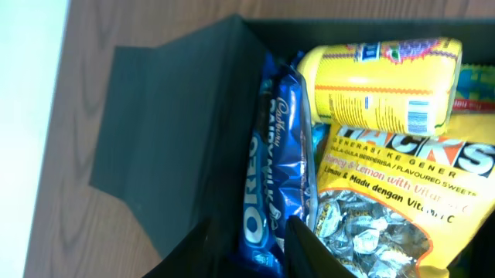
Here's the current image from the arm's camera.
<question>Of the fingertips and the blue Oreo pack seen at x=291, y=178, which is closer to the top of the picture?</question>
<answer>the blue Oreo pack seen at x=291, y=178</answer>
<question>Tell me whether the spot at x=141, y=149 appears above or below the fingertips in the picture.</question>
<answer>above</answer>
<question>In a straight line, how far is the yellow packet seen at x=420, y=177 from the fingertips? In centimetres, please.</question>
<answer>11.1</answer>
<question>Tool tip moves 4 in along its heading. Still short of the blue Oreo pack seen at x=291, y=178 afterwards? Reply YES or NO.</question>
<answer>NO</answer>
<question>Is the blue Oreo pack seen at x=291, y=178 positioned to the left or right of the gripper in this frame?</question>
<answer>right</answer>
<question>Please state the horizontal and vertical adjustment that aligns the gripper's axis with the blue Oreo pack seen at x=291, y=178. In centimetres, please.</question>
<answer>right: 3.0, then down: 2.9</answer>
